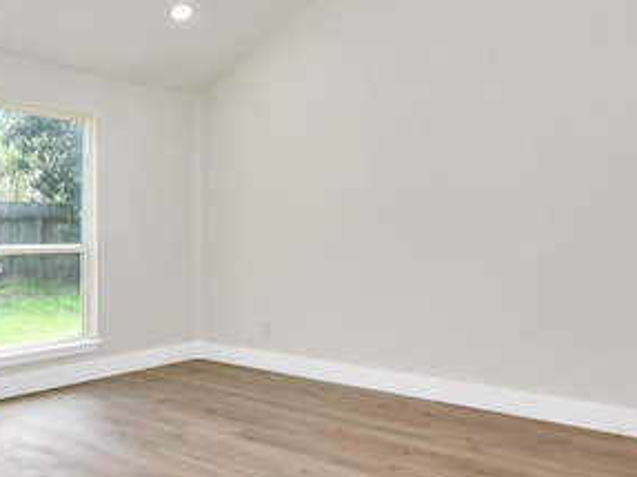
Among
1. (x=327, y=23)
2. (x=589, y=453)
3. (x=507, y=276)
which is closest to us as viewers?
(x=589, y=453)

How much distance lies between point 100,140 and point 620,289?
13.1 feet

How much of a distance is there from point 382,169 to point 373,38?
100 cm

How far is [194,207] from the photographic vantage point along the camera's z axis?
6047 mm

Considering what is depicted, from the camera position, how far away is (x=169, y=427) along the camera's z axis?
13.0ft

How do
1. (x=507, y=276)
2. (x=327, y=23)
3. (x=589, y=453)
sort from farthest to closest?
(x=327, y=23) → (x=507, y=276) → (x=589, y=453)

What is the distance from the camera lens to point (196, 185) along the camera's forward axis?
6.04m

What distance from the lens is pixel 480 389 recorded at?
14.4ft

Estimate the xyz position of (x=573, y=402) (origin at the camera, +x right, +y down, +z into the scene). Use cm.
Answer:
(155, 100, 403)

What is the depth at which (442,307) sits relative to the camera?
14.9 ft

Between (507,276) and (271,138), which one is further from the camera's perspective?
(271,138)

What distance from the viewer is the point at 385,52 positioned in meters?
4.79

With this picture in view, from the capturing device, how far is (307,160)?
525 centimetres

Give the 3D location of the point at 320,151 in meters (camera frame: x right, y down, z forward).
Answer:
(0.00, -0.71, 5.17)

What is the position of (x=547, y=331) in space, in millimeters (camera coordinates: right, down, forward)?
(1421, 579, 4120)

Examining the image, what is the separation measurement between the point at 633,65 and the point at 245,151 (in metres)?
3.13

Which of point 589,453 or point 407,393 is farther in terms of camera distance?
point 407,393

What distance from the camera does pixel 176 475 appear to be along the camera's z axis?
3.19 m

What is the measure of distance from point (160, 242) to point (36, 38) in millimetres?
2031

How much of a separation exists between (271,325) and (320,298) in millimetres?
594

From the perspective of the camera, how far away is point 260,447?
364 centimetres

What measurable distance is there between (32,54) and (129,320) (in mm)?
2302

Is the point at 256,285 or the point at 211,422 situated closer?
the point at 211,422
